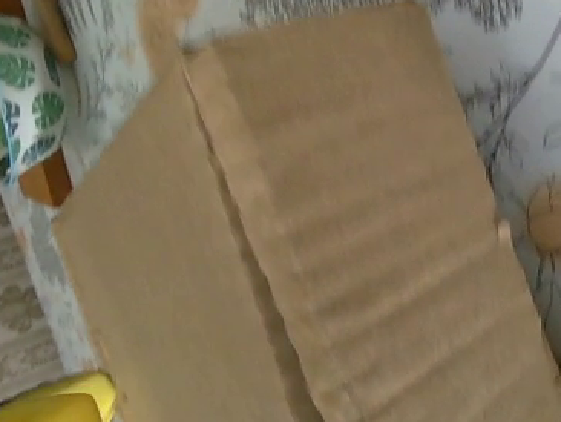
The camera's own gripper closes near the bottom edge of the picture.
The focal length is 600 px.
Compute the x-y correction (end-effector frame, no approach) needed to point the gripper at the cardboard at pixel (x=285, y=255). In mm, please.
Answer:
left by 11, up by 23
What's the left-right separation from the fingertips to the wooden handle at pixel (x=57, y=37) (mm)?
Answer:
left by 184
how far forward along the gripper's axis is the wooden handle at pixel (x=57, y=37) relative to the finger tips
In mm, please. Just the number.
Answer:
316
How far ahead of the fingertips is the cardboard at pixel (x=285, y=255), measured along the gripper's pointing direction (mm)? Just the number.
Answer:
11
